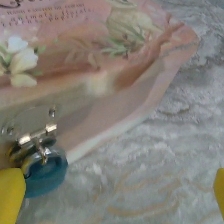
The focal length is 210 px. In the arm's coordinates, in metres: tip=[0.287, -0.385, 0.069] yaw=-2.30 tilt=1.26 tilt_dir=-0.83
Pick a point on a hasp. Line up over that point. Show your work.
Hasp: at (32, 127)
Spot straight below the gripper: (91, 213)
Gap right in the picture ≈ -0.040 m
Gap up in the picture ≈ 0.011 m
Picture right, in the arm's axes = (cos(yaw), sin(yaw)) = (cos(-2.30), sin(-2.30)) = (-0.666, -0.746)
Picture up, in the arm's axes = (-sin(yaw), cos(yaw)) = (0.746, -0.666)
Move = gap right · picture right + gap up · picture up = -0.040 · (-0.666, -0.746) + 0.011 · (0.746, -0.666) = (0.035, 0.023) m
Target = tip + move = (0.287, -0.385) + (0.035, 0.023) = (0.322, -0.362) m
Length of the move = √(0.035² + 0.023²) = 0.042 m
Lined up to begin with (within 0.02 m)? 0.042 ≥ 0.02, so no
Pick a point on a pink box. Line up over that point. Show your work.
Pink box: at (103, 54)
Spot straight below the gripper: (91, 213)
Gap right in the picture ≈ -0.016 m (as if seen from straight overhead; perspective puts the point's pixel right of the landing spot)
Gap up in the picture ≈ 0.045 m
Picture right, in the arm's axes = (cos(yaw), sin(yaw)) = (cos(-2.30), sin(-2.30)) = (-0.666, -0.746)
Picture up, in the arm's axes = (-sin(yaw), cos(yaw)) = (0.746, -0.666)
Move = gap right · picture right + gap up · picture up = -0.016 · (-0.666, -0.746) + 0.045 · (0.746, -0.666) = (0.044, -0.018) m
Target = tip + move = (0.287, -0.385) + (0.044, -0.018) = (0.331, -0.403) m
Length of the move = √(0.044² + (-0.018)²) = 0.048 m
Lined up to begin with (within 0.02 m)? 0.048 ≥ 0.02, so no
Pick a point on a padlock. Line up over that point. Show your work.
Padlock: at (44, 170)
Spot straight below the gripper: (91, 213)
Gap right in the picture ≈ -0.032 m
Gap up in the picture ≈ 0.005 m
Picture right, in the arm's axes = (cos(yaw), sin(yaw)) = (cos(-2.30), sin(-2.30)) = (-0.666, -0.746)
Picture up, in the arm's axes = (-sin(yaw), cos(yaw)) = (0.746, -0.666)
Move = gap right · picture right + gap up · picture up = -0.032 · (-0.666, -0.746) + 0.005 · (0.746, -0.666) = (0.025, 0.021) m
Target = tip + move = (0.287, -0.385) + (0.025, 0.021) = (0.312, -0.364) m
Length of the move = √(0.025² + 0.021²) = 0.033 m
Lined up to begin with (within 0.02 m)? 0.033 ≥ 0.02, so no
